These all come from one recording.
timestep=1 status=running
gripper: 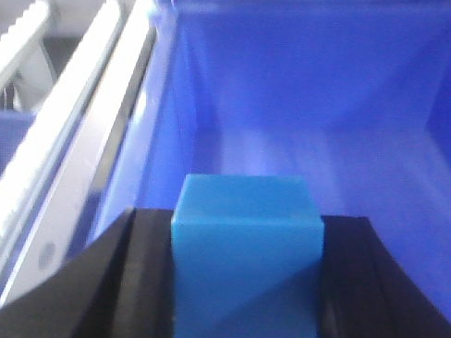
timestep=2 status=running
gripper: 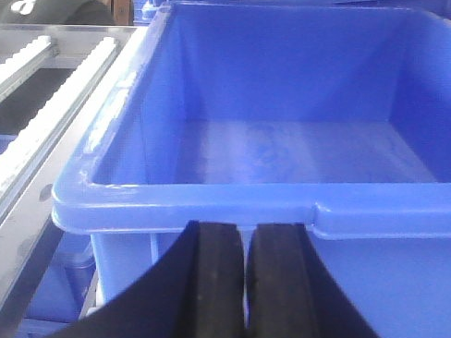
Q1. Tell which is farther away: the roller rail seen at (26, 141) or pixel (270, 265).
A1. The roller rail seen at (26, 141).

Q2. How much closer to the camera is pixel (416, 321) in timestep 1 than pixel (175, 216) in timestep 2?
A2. 0.123 m.

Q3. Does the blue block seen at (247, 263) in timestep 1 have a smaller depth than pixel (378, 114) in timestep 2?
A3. Yes.

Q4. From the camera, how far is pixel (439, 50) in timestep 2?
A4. 0.522 m.

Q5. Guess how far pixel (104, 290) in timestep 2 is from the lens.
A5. 0.236 m.

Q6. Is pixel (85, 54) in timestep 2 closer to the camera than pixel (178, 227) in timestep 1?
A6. No.

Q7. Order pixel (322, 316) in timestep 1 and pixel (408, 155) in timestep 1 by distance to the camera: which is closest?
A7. Pixel (322, 316) in timestep 1.

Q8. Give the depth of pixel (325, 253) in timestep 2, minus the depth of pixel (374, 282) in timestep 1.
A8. 0.128 m.

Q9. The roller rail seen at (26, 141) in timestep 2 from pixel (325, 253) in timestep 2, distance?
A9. 0.521 m.

